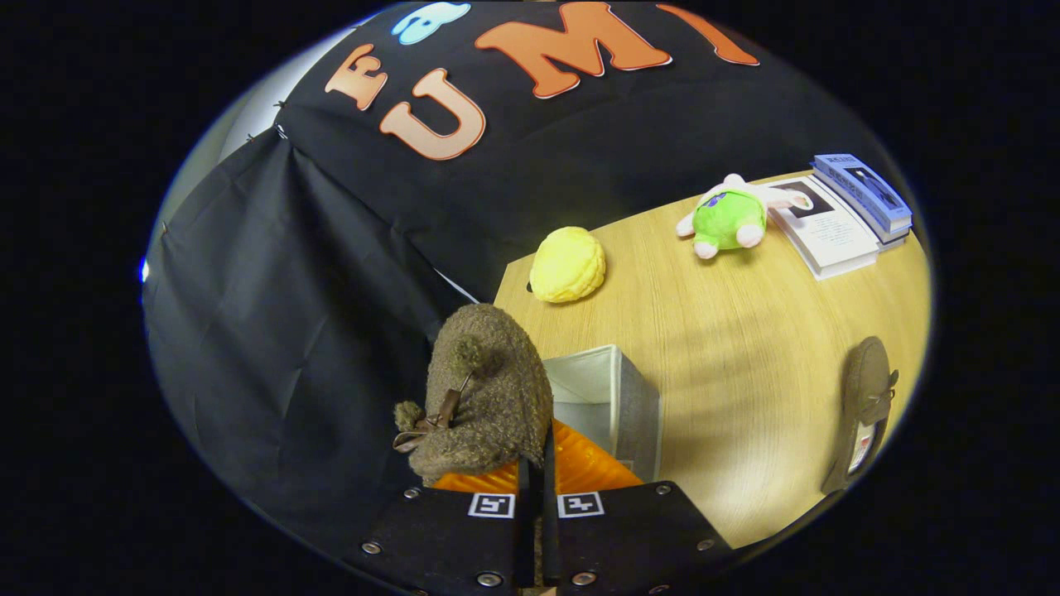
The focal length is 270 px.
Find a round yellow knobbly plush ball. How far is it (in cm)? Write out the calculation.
Position in the image: (567, 265)
Opposite edges: (532, 265), (606, 265)
Size in pixels = 606 - 532 = 74 px
Physical size ~ 14.7 cm
Depth = focal length * physical size / size in pixels = 270 * 14.7 / 74 = 53.6 cm
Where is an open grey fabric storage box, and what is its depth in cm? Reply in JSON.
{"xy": [617, 401], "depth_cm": 19.2}
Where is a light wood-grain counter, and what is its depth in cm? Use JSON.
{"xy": [745, 348], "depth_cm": 28.9}
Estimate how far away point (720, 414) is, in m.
0.264
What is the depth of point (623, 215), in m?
0.693
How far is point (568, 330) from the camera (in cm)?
52.5
